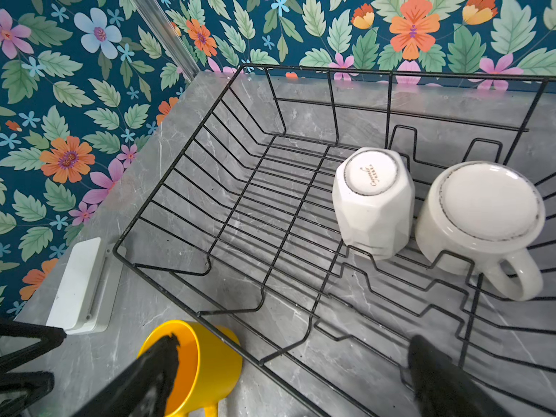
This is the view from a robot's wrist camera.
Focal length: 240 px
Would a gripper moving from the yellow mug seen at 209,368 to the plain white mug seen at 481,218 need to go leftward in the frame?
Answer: No.
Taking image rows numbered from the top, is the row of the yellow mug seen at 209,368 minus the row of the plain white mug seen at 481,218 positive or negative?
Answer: Positive.
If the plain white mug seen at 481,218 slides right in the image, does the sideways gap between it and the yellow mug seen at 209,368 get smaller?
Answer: No.
